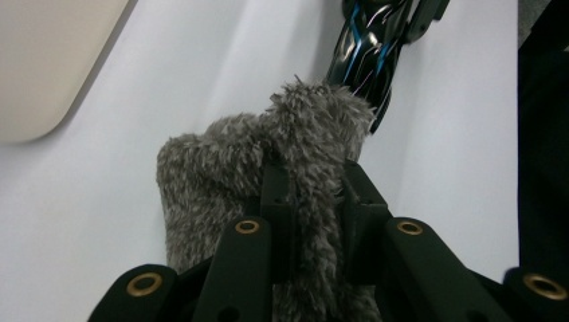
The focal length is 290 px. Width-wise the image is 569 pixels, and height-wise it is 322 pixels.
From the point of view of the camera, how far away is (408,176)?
0.600 ft

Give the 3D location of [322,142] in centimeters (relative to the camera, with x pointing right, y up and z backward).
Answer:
(1.2, 0.6, -8.9)

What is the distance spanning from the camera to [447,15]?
21.4 centimetres

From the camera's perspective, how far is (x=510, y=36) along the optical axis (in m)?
0.206

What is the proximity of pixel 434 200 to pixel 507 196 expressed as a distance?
0.147 feet

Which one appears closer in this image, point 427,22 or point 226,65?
point 427,22

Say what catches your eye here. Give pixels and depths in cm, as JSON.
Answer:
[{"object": "toy car", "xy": [365, 46], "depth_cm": 15.4}, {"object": "cloth", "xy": [222, 167], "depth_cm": 9.5}]

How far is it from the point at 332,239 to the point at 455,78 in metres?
0.181

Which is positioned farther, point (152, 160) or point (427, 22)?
point (152, 160)

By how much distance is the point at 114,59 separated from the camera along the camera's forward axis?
0.219 m

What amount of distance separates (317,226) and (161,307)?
1.59 inches

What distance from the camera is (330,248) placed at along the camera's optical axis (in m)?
0.074

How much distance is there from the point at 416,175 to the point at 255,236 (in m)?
0.150

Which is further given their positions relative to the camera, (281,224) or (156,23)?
(156,23)

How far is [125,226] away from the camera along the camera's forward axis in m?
0.184

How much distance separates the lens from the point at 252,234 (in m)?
0.063

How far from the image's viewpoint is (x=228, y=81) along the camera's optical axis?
20.9cm

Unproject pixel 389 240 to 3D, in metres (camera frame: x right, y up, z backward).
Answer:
(0.024, -0.018, -0.066)
